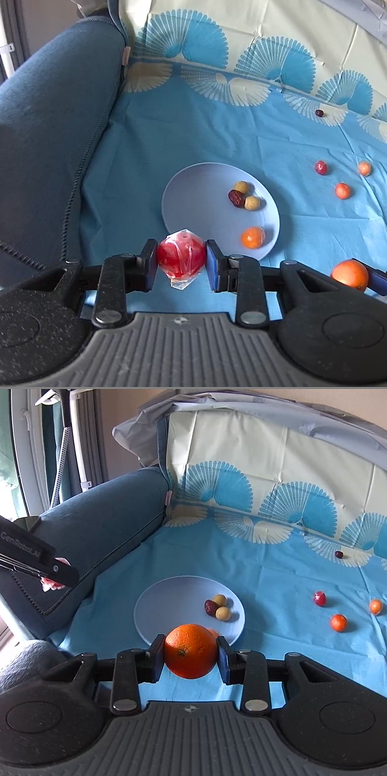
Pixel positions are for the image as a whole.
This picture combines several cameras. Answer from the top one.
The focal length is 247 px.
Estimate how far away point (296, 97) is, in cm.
65.6
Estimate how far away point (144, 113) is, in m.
0.54
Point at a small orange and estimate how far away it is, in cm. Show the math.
Location: (253, 237)
Edge pixels: (253, 226), (253, 249)
Apparent span = 249 - 226 = 23 px
Actual span: about 3.4 cm
Depth = focal length * actual span / apparent span = 247 * 3.4 / 23 = 36.5 cm
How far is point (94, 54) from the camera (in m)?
0.45
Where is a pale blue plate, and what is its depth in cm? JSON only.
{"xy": [190, 193], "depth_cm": 41.1}
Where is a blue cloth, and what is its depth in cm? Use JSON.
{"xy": [223, 137], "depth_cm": 53.1}
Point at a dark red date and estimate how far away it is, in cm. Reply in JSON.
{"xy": [235, 198], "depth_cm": 40.9}
